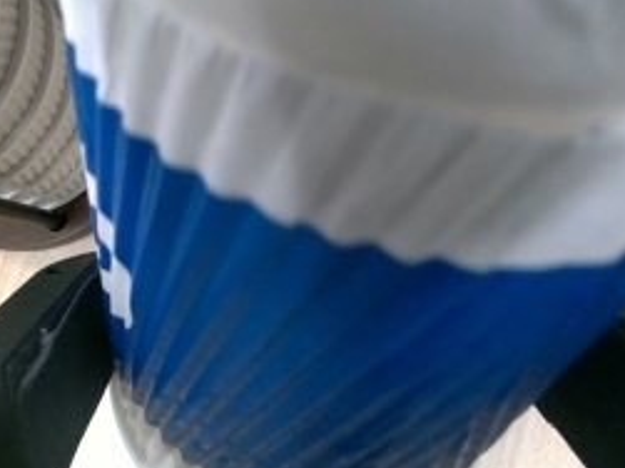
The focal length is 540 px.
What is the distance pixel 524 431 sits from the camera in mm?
217

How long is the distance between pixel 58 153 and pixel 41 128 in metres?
0.017

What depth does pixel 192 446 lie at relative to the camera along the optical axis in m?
0.073

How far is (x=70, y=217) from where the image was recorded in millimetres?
198

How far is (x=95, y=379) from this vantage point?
0.092 meters

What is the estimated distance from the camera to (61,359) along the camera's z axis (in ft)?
0.252

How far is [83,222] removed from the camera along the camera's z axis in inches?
7.82

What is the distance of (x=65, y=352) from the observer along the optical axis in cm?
7.9

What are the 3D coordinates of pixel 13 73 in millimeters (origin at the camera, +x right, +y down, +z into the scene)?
(-72, -39, 124)

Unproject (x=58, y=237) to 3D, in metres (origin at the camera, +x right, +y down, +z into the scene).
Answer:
(-0.097, 0.001, 0.197)

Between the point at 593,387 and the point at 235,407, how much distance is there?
0.052 meters

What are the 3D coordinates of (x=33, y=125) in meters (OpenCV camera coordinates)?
(-0.077, -0.030, 0.143)

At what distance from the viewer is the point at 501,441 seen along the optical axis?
8.49 inches

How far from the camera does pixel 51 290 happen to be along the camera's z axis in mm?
85
